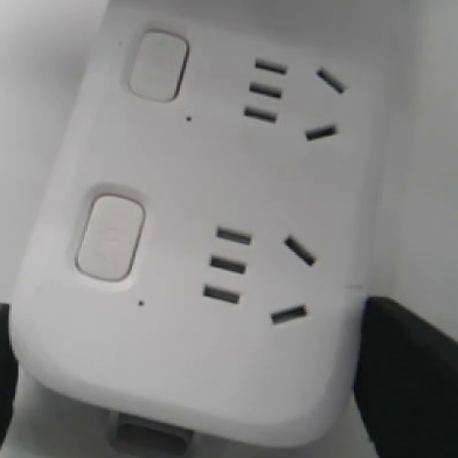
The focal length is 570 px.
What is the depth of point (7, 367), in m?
0.113
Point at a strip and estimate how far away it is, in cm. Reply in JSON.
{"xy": [195, 192], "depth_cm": 11.4}
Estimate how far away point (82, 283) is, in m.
0.108
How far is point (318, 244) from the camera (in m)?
0.114
